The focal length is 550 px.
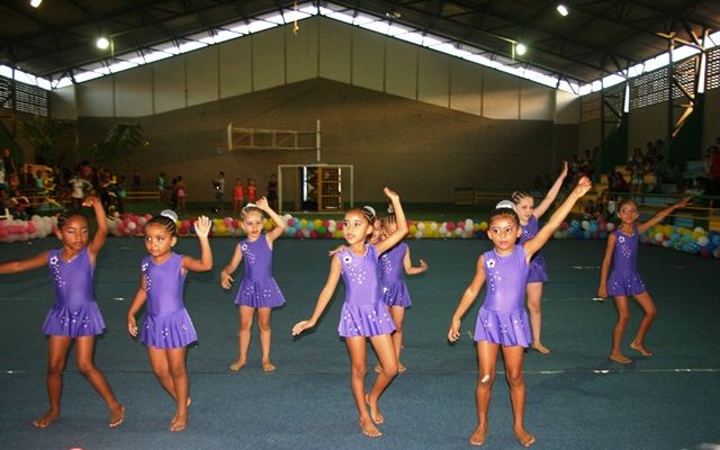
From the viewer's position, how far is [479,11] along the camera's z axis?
792 inches

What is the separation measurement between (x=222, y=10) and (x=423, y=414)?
22502mm

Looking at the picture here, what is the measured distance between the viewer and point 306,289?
8867mm

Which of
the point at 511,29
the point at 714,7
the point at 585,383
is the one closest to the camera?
the point at 585,383

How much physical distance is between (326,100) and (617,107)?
43.8 ft

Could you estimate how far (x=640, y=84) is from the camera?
22.7 meters

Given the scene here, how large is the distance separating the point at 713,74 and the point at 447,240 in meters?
11.0

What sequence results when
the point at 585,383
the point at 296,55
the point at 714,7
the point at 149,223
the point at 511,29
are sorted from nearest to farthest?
the point at 149,223
the point at 585,383
the point at 714,7
the point at 511,29
the point at 296,55

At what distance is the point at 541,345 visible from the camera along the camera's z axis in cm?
577

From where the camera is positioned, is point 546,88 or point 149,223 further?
point 546,88

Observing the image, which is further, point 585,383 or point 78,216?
point 585,383

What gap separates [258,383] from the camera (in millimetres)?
4781

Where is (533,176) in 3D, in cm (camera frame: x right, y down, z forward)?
(884, -249, 2783)

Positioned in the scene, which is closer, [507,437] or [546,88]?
[507,437]

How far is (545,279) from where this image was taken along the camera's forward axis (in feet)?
18.4

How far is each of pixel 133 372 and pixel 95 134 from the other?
24.7 metres

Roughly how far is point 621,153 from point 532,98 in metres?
5.19

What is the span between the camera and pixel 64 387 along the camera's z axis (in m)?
4.61

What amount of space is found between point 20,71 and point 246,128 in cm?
988

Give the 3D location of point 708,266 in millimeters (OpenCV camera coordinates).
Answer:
(7015, 827, 11023)

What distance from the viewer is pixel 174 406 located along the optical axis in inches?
168

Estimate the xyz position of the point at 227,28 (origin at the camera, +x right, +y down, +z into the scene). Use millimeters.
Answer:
(-6119, -9088, 25328)

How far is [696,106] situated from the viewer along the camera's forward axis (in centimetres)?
1883
